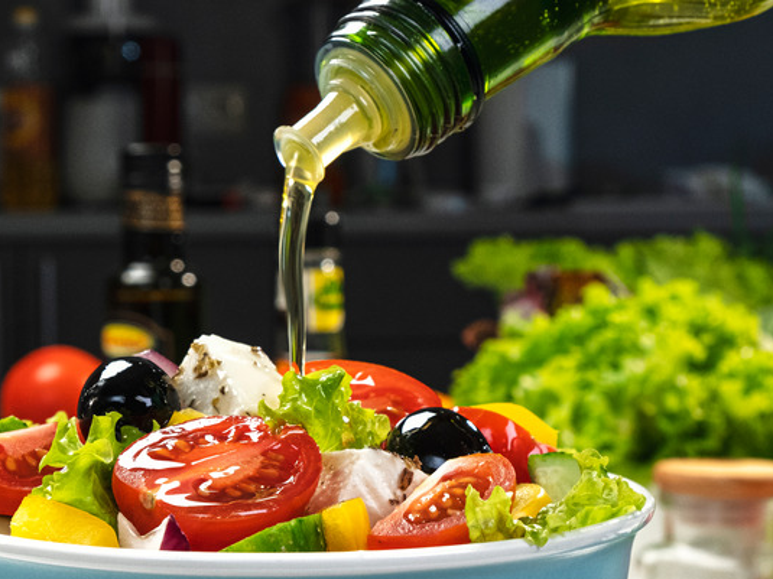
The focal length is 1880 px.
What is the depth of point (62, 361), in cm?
79.3
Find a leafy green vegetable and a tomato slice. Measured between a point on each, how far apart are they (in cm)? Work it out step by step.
Leafy green vegetable: pixel (681, 384), depth ≈ 74.9 cm
Tomato slice: pixel (217, 478), depth ≈ 46.4 cm
Difference in the image plane ≈ 16.1 cm
Depth difference = 74.9 - 46.4 = 28.5 cm
Total distance = √(difference in the image plane² + depth difference²) = √(16.1² + 28.5²) = 32.7 cm
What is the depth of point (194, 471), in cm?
46.5
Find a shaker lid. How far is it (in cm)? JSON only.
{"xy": [723, 477], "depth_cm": 65.4}
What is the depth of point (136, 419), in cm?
48.4
